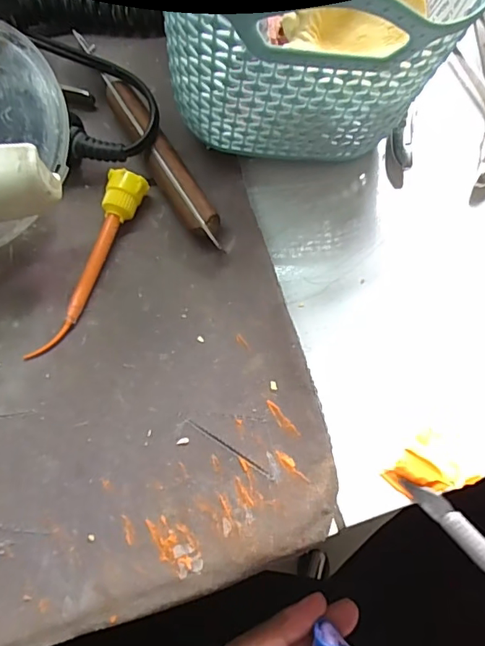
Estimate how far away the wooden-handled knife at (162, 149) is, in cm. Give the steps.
Edge pixels: (74, 30), (221, 250)
True size across the view: about 12.6 cm
Size in the image = sqrt((221 - 74)^2 + (250 - 30)^2) = 265 px
Focal length: about 490 px
Distance = focal length * true size / size in the image = 490 * 12.6 / 265 = 23.3 cm
